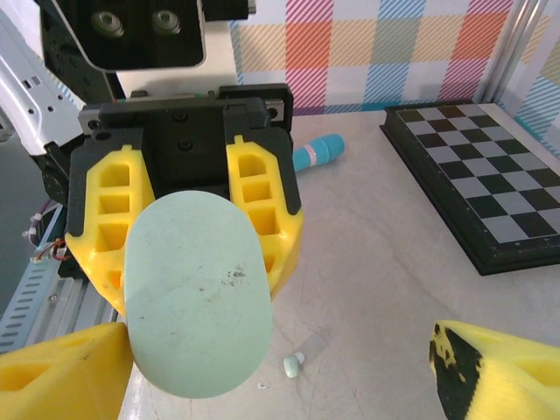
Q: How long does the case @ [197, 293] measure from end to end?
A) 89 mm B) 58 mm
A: B
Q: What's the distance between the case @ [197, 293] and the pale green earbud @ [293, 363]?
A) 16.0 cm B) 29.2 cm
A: B
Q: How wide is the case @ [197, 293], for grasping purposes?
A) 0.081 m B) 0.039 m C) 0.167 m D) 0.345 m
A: B
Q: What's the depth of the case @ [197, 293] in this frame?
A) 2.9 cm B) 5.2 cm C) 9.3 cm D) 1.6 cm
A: C
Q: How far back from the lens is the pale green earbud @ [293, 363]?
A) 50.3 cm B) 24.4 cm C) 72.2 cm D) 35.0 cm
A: D
